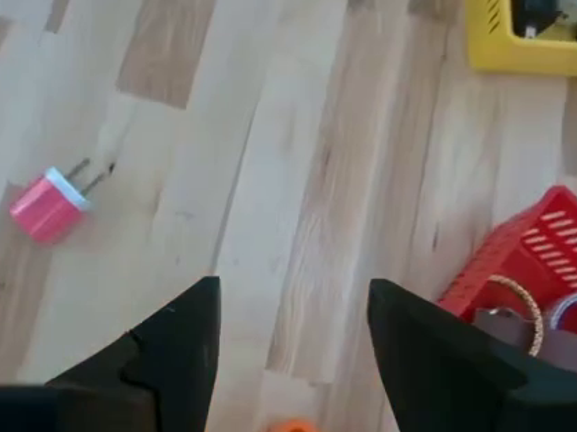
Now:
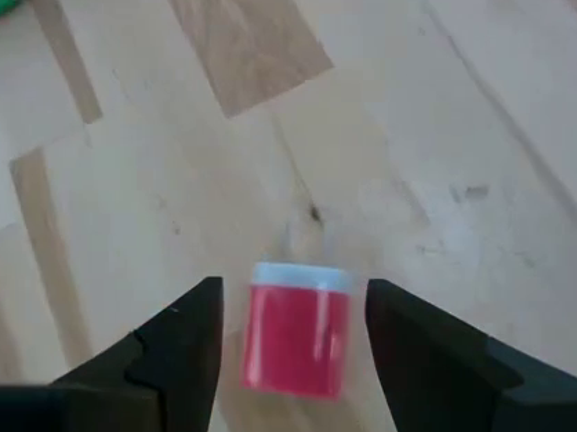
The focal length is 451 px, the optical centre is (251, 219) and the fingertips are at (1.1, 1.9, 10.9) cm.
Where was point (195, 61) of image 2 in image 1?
[126, 45]
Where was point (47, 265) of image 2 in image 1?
out of view
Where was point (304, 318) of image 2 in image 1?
[50, 202]
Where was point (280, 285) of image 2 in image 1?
[53, 183]
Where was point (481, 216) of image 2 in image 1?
[179, 227]
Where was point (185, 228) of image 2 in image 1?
[46, 126]
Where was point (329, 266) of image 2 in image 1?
[82, 194]
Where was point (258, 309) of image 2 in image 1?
[34, 185]
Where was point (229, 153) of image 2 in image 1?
[99, 107]
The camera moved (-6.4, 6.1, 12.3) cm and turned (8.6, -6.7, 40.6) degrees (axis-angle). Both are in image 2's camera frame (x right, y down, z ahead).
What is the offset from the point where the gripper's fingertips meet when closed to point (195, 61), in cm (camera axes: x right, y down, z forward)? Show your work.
In image 1: (126, 45)
Lens distortion: small
Without the rotation = (126, 45) rotated by (-8.6, 6.7, -40.6) degrees = (125, 215)
Parallax in y = 215 - 61 = 154 px
Pixels from centre = 215 - 219 = -4 px
Depth = (focal length * move down - pixels from centre * move ahead) / parallax = (451 * 6.1 - (-4) * 12.3) / 154 = (2751.1 - (-49.2)) / 154 = 2800.3 / 154 = 18.2 cm
Right of the camera = (x - centre x) * depth / focal length = (195 - 251) * 18.2 / 451 = -2.3 cm
Down from the camera = (y - centre y) * depth / focal length = (61 - 219) * 18.2 / 451 = -6.4 cm
From the fingertips = (right, down, depth) - fingertips = (-2.3, -6.4, 18.2) - (1.1, 1.9, 10.9) = (-3.4, -8.3, 7.3) cm
Would the fingertips close on that exact spot? no
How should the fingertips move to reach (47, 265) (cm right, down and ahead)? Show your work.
In image 1: out of view, so can't triangulate
Depth by eye ≈ 16.7 cm
Right of the camera = (x - centre x) * depth / focal length = (47 - 251) * 16.7 / 451 = -7.6 cm
Down from the camera = (y - centre y) * depth / focal length = (265 - 219) * 16.7 / 451 = 1.7 cm
From the fingertips = (right, down, depth) - fingertips = (-7.6, 1.7, 16.7) - (1.1, 1.9, 10.9) = (-8.7, -0.2, 5.8) cm
Would the fingertips close on that exact spot? no
